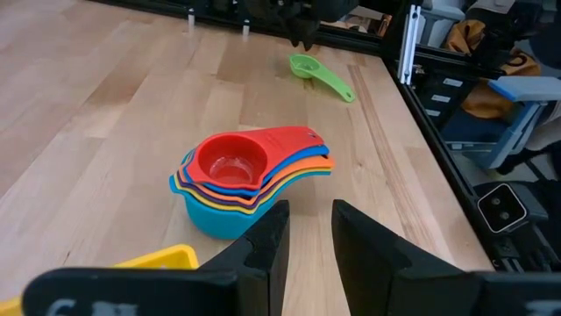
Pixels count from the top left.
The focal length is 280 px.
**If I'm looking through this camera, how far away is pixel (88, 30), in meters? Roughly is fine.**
0.47 m

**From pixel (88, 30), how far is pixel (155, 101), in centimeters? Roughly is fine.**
23 cm

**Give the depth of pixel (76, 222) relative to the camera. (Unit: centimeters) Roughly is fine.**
24 cm

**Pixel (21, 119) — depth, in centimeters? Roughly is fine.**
31 cm

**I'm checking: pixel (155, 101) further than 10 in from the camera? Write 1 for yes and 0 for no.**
1

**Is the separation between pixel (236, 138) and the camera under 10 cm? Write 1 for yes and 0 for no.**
0

